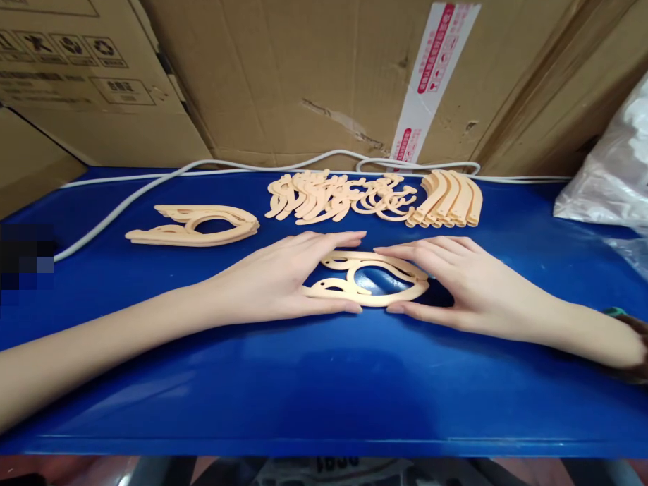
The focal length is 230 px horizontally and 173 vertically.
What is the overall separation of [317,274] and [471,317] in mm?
137

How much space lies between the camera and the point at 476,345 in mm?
178

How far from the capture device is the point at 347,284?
219mm

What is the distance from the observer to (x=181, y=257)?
260 mm

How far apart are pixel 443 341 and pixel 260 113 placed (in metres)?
0.40

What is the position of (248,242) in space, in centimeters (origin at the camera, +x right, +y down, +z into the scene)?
(-8.7, -0.2, 27.3)

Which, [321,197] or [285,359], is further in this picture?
[321,197]

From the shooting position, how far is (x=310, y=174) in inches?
13.16

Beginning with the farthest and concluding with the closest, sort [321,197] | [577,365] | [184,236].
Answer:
[321,197] > [184,236] > [577,365]

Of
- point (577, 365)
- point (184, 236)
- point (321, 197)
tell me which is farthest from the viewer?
point (321, 197)

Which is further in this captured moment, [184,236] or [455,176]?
[455,176]

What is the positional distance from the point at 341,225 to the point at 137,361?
24.1 cm

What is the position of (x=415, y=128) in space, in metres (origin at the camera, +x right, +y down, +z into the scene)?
(0.129, -0.213, 0.309)

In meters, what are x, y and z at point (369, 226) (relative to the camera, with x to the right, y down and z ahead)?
(0.059, -0.028, 0.286)

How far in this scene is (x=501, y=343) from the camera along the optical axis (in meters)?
0.18

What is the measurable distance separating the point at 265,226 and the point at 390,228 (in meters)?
0.16

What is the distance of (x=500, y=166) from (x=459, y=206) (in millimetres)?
169

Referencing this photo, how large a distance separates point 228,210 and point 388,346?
0.836 feet

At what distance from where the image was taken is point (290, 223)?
28.8 centimetres

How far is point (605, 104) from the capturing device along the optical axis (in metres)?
0.25

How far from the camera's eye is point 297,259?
0.18 m

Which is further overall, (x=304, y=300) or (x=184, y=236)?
(x=184, y=236)

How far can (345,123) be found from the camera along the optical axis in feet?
1.03
